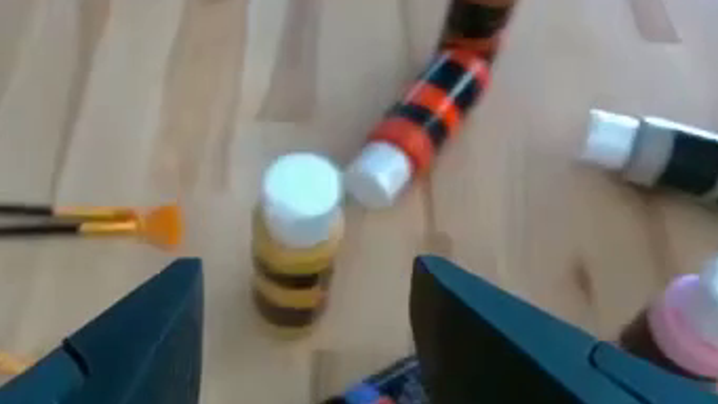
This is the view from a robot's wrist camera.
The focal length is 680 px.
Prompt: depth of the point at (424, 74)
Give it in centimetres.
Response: 36.8 cm

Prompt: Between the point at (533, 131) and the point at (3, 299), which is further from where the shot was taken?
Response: the point at (533, 131)

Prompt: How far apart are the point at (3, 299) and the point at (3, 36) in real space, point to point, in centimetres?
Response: 17.6 cm

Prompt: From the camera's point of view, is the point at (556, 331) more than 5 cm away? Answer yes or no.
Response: yes

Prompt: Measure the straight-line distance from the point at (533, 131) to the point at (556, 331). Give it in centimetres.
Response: 31.9 cm

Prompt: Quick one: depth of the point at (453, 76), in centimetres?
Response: 36.3 cm

